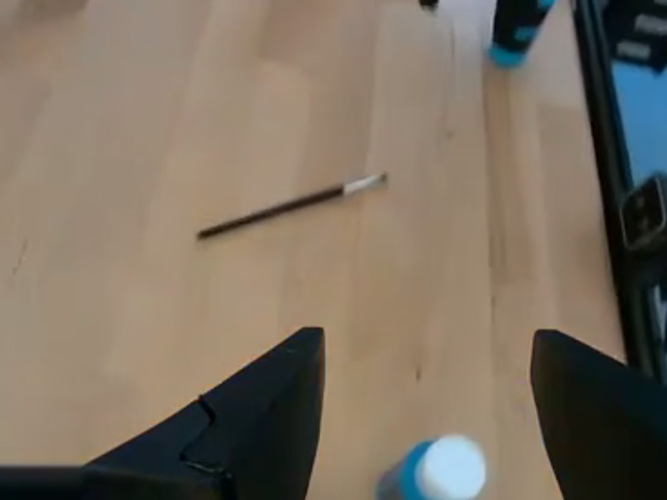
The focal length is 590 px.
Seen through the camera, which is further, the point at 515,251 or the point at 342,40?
the point at 342,40

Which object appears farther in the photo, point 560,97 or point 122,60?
point 560,97

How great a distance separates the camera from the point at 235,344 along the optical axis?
361mm

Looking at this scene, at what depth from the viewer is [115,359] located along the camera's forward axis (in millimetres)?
349

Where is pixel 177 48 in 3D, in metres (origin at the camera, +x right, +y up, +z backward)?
(-0.122, 0.158, -0.470)

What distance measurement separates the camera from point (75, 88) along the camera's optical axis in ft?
1.441

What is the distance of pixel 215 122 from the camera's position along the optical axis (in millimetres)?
439

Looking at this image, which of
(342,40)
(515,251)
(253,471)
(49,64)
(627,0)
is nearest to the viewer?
(253,471)

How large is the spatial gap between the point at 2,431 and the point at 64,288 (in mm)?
86

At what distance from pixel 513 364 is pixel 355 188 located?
0.163 m

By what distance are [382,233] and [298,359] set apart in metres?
0.324

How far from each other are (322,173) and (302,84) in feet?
0.284

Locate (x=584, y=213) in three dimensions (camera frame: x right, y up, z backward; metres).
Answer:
(0.193, 0.028, -0.440)

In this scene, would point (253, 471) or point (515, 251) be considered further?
point (515, 251)

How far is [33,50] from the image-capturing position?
0.452 meters

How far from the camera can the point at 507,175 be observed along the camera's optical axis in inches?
17.64

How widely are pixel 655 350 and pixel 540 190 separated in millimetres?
142

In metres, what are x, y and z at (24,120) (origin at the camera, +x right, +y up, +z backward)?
(-0.214, 0.090, -0.421)

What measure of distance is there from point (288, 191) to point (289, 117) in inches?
2.66

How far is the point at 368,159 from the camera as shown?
439 mm

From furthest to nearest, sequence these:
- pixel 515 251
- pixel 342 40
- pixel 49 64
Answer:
pixel 342 40 > pixel 49 64 > pixel 515 251

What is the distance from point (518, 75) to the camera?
0.503m

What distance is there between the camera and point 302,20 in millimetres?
501
